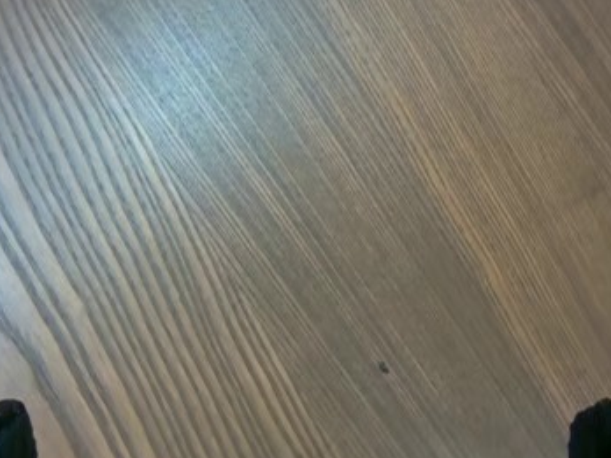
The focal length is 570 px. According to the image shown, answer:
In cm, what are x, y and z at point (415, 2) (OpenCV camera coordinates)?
(6.5, -13.4, 33.6)

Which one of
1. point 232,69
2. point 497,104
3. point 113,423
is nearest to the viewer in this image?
point 113,423

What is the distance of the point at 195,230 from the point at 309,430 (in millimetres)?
124

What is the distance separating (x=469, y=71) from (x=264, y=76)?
4.82 inches

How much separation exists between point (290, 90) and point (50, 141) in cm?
13.1

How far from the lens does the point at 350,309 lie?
316 mm

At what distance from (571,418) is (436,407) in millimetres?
84

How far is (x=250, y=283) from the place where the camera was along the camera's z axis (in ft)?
1.014

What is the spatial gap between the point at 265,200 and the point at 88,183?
9.4 centimetres

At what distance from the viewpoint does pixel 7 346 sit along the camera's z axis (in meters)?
0.290

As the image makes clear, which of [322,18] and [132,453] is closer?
[132,453]

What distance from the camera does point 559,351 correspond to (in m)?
0.332

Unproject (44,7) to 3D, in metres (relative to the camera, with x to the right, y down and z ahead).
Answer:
(-0.139, -0.118, 0.305)

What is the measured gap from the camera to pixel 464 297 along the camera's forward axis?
0.326 metres

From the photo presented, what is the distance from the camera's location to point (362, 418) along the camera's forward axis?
0.312 meters

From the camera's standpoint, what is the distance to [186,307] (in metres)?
0.304

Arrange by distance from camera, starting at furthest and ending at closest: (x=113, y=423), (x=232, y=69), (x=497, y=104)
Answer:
(x=497, y=104), (x=232, y=69), (x=113, y=423)

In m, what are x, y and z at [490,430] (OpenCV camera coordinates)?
(0.106, 0.115, 0.322)

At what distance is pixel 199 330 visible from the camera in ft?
0.996

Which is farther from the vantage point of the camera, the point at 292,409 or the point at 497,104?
the point at 497,104

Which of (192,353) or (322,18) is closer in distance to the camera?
(192,353)

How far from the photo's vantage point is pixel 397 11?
33.4 cm

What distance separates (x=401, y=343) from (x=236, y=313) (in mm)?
93
